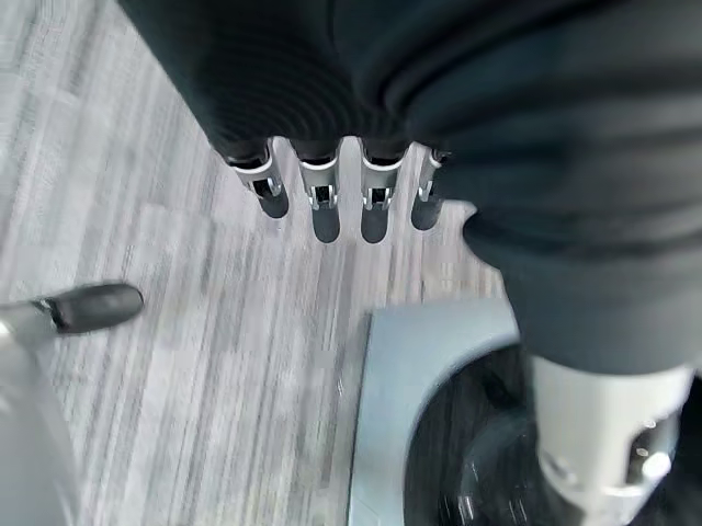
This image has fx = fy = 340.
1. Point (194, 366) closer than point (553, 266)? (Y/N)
N
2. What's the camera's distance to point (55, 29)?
The depth is 0.520 m.
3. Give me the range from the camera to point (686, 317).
It's 0.062 m away.
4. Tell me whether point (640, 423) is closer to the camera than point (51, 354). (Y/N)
Y
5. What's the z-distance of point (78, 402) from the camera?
Roughly 0.513 m.
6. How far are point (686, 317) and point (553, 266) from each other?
Looks like 0.025 m.
